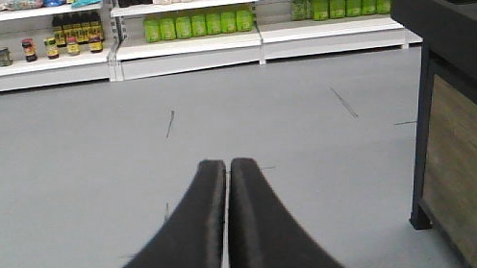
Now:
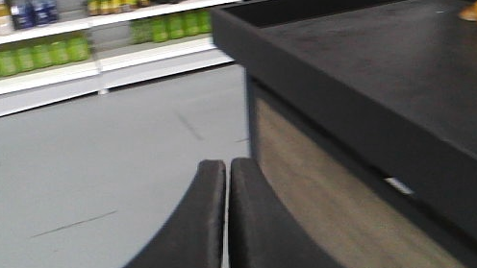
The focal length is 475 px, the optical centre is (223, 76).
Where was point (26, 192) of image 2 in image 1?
[196, 139]
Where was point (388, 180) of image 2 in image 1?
out of view
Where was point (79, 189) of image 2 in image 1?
[240, 143]
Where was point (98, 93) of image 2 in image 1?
[258, 63]
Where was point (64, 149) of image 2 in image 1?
[227, 108]
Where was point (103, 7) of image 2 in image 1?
out of view
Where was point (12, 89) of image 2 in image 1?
[185, 51]
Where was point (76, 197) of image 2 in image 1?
[238, 149]
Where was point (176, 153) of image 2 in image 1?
[330, 125]
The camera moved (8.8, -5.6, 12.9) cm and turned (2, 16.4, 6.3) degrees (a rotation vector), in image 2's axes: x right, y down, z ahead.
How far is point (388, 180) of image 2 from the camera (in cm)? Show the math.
Same point in image 1: out of view, so can't triangulate
Depth ~ 77.2 cm
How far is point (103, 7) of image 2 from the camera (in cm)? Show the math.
Same point in image 1: out of view, so can't triangulate
Depth ~ 281.2 cm
